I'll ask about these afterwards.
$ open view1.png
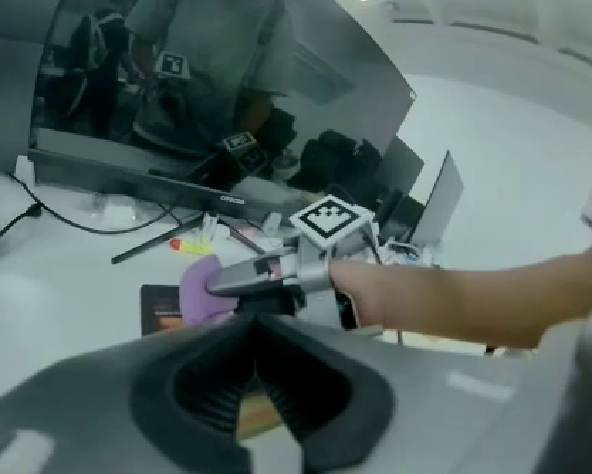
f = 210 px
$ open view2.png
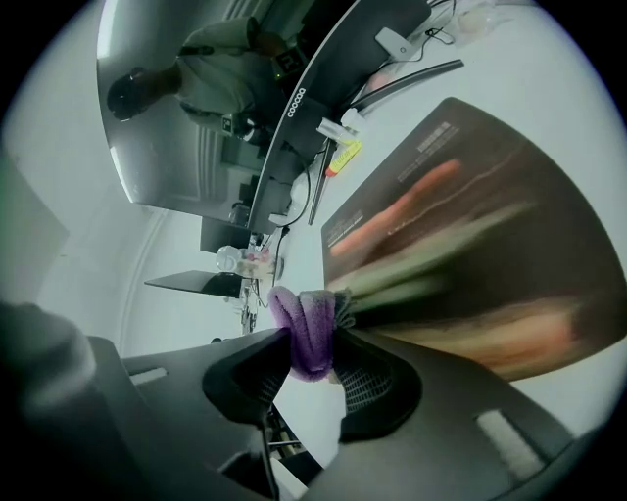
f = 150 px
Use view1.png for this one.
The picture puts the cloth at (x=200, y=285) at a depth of 23.5 cm.
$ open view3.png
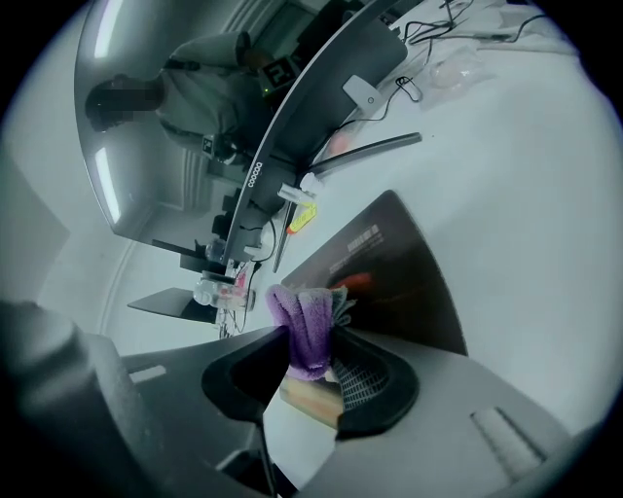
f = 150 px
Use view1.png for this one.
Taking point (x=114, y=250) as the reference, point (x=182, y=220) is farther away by 14.4 cm.
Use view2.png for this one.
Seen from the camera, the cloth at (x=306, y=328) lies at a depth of 9.5 cm.
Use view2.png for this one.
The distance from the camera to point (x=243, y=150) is 20.2 cm.
